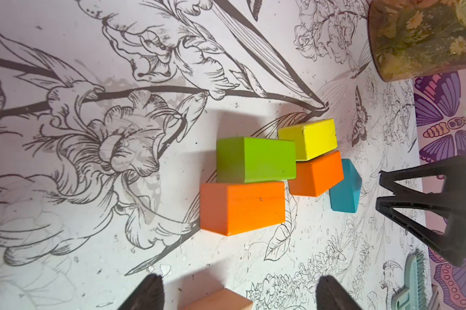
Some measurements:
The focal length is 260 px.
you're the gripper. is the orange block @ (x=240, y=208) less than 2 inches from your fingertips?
No.
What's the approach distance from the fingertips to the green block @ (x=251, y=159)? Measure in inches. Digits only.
3.6
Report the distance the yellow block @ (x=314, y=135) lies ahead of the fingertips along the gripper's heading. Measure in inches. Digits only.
6.1
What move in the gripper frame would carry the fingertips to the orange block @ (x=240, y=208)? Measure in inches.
left by 0.1, down by 0.9, forward by 2.7
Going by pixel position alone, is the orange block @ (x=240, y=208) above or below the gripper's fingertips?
Above.
